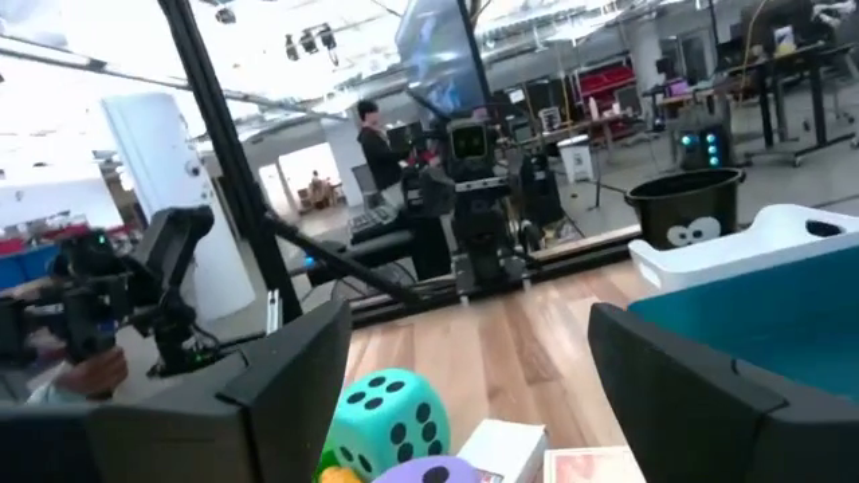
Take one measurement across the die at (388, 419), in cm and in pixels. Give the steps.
Actual size ≈ 9.9 cm
Opposite edges: (333, 439), (441, 401)
Size in the image = √((441 - 333)² + (439 - 401)²) = 114 px
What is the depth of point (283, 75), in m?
4.66
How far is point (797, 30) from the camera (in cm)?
390.8
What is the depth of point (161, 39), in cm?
409.8
